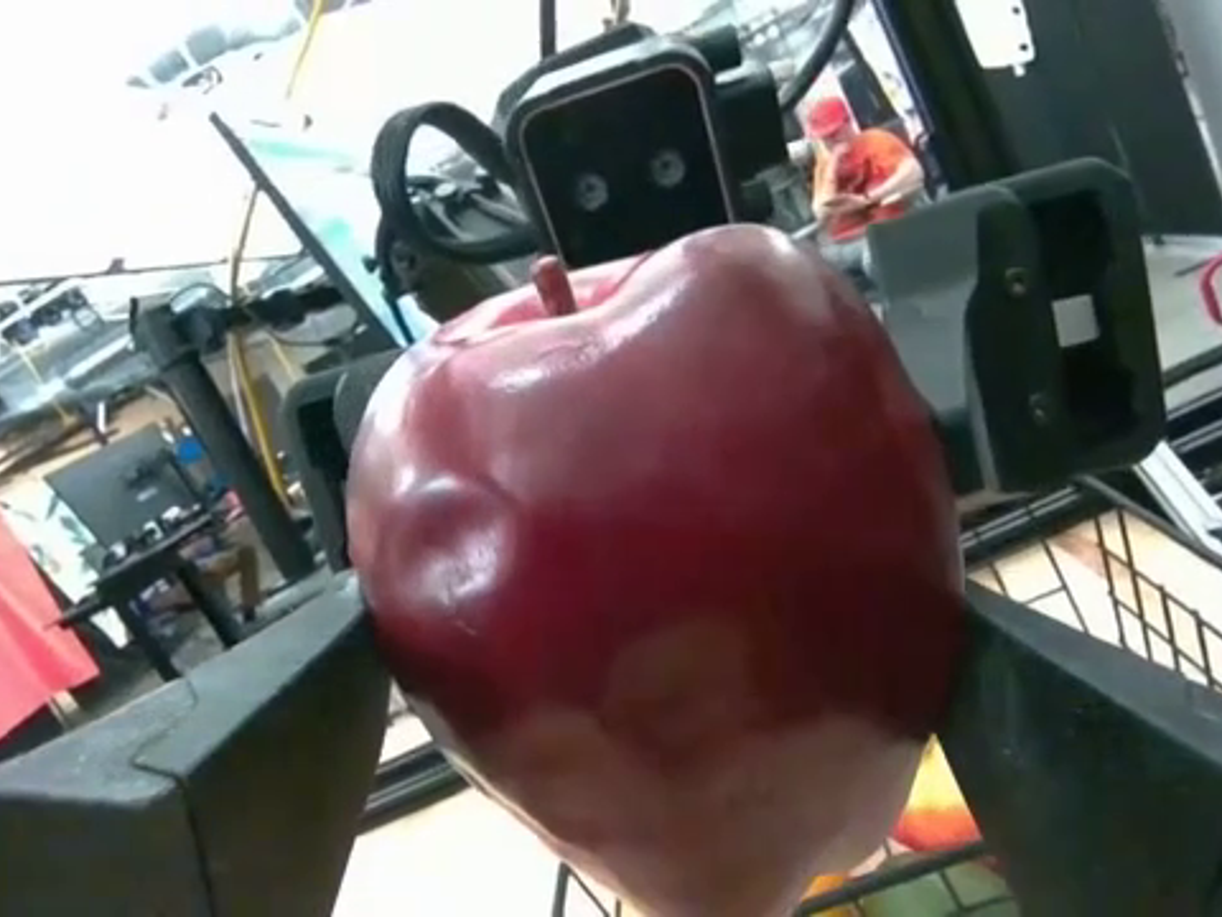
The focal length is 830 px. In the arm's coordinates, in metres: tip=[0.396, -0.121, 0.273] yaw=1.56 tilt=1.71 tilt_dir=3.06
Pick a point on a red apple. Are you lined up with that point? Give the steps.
Red apple: pixel (655, 518)
Where the gripper would land if lowered straight down: (661, 609)
Error right in the picture ≈ 0.005 m
Error up in the picture ≈ -0.028 m, ignoring height (the point only appears above the landing spot because of the viewpoint)
Picture right, in the arm's axes = (cos(yaw), sin(yaw)) = (cos(1.56), sin(1.56)) = (0.011, 1.000)
Picture up, in the arm's axes = (-sin(yaw), cos(yaw)) = (-1.000, 0.011)
Move = error right × picture right + error up × picture up = 0.005 × (0.011, 1.000) + (-0.028) × (-1.000, 0.011) = (0.028, 0.005) m
Target = tip + move = (0.396, -0.121) + (0.028, 0.005) = (0.424, -0.116) m
Length of the move = √(0.028² + 0.005²) = 0.028 m
Lined up (within 0.02 m)? 0.028 ≥ 0.02, so no
